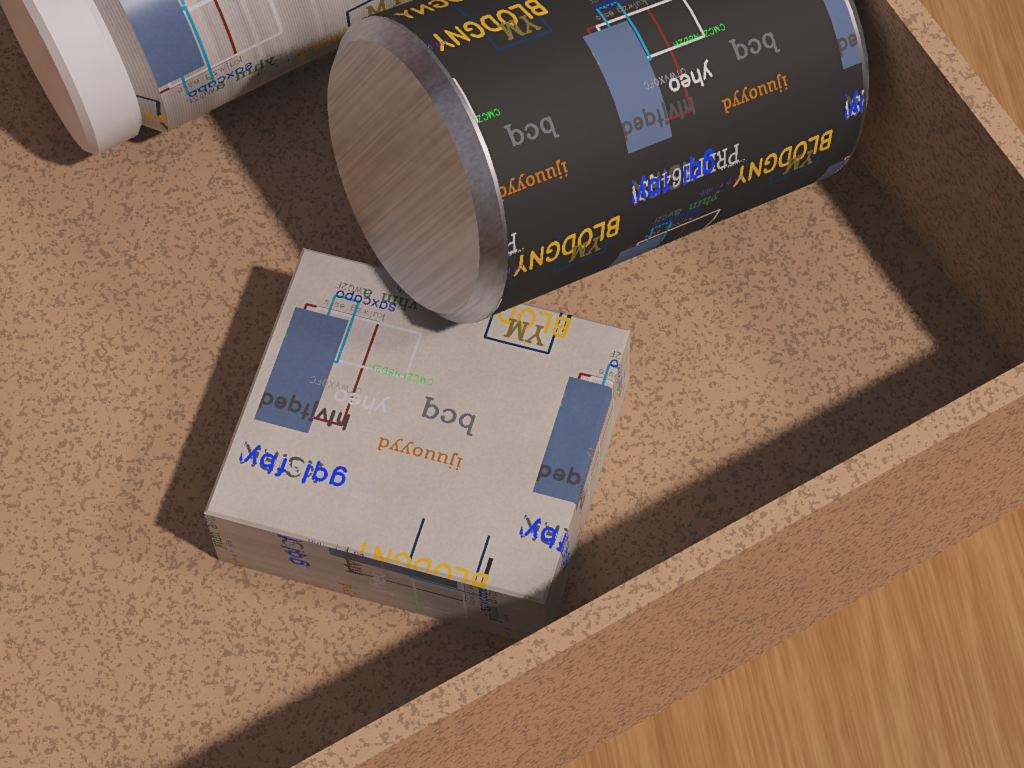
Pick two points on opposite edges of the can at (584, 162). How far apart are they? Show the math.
Physical span ≈ 12.2 cm
Edges: (336, 162), (846, 162)
Span in pixels = 846 − 336 = 510 px
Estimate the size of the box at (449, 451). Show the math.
Physical span ≈ 8.4 cm
Edges: (247, 397), (594, 490)
Span in pixels = √((594 − 247)² + (490 − 397)²) = 359 px
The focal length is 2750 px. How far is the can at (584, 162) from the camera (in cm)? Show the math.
Distance = focal length × physical span / span in pixels = 2750 × 12.2 / 510 = 65.8 cm
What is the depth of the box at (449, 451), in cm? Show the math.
Distance = focal length × physical span / span in pixels = 2750 × 8.4 / 359 = 64.3 cm
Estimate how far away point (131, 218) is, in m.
0.702
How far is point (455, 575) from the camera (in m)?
0.625
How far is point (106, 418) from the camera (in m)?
0.677
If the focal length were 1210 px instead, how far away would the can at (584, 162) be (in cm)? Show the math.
Distance = focal length × physical span / span in pixels = 1210 × 12.2 / 510 = 28.9 cm
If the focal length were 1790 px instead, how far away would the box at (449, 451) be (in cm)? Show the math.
Distance = focal length × physical span / span in pixels = 1790 × 8.4 / 359 = 41.9 cm
